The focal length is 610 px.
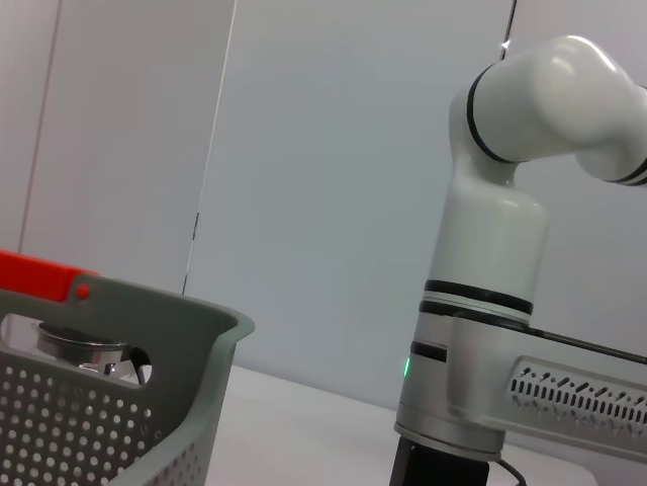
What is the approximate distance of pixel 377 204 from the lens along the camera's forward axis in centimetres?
87.4

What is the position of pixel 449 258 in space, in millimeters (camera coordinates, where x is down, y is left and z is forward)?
(7, -81, 376)

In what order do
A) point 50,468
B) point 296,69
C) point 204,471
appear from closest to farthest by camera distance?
point 204,471 < point 50,468 < point 296,69

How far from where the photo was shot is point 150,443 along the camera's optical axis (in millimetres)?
385

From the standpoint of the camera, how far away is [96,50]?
2.575ft

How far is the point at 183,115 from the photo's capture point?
36.31 inches

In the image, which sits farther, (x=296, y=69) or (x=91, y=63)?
(x=296, y=69)

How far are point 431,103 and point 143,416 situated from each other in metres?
0.62

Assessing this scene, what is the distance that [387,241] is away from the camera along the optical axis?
87.2cm

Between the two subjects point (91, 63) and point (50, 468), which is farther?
point (91, 63)

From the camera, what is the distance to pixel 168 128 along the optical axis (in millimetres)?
927

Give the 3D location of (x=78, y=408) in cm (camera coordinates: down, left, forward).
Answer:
(10.3, 15.2, 39.7)

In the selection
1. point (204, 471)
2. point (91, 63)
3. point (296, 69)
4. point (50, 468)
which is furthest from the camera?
point (296, 69)

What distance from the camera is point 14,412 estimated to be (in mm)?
401

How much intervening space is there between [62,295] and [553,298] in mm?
639

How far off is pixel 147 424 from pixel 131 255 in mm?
605

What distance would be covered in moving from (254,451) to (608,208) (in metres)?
0.54

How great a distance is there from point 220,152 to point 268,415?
0.40 m

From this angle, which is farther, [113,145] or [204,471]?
[113,145]

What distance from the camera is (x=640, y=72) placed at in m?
0.79

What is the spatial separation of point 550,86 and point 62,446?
0.37m

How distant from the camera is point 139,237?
952 millimetres

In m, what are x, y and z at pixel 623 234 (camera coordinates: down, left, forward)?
(-0.017, -0.394, 0.800)
